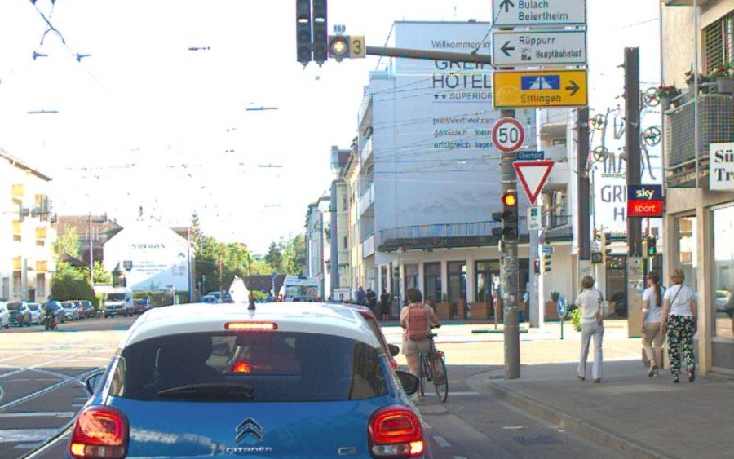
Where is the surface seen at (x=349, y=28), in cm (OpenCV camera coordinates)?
(-30, -335, 2337)

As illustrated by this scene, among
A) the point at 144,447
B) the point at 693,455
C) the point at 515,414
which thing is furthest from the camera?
the point at 515,414

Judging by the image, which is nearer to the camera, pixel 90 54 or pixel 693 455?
pixel 693 455

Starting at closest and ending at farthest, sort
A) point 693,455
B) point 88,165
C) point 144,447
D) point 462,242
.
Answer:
point 144,447
point 693,455
point 88,165
point 462,242

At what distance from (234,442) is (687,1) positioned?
17.0 m

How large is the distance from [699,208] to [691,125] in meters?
1.94

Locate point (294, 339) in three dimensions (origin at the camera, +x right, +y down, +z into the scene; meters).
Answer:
(-0.32, 0.46, 5.82)

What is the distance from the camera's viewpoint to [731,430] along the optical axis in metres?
13.0

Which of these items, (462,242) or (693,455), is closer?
(693,455)

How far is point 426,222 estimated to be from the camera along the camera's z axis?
243 ft

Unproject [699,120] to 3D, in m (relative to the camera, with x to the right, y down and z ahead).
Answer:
(4.87, -1.52, 19.30)

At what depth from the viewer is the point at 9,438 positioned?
14.2 metres

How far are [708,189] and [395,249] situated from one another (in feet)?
171

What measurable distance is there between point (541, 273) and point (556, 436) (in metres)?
53.7

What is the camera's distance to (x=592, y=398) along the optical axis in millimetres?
17282

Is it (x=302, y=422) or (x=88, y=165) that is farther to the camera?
(x=88, y=165)

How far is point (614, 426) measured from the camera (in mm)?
13867

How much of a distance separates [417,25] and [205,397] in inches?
2758

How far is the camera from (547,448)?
13.3 metres

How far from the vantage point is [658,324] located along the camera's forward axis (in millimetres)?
21357

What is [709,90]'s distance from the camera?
69.2ft

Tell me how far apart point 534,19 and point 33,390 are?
10504 millimetres

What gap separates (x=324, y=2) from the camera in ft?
76.0
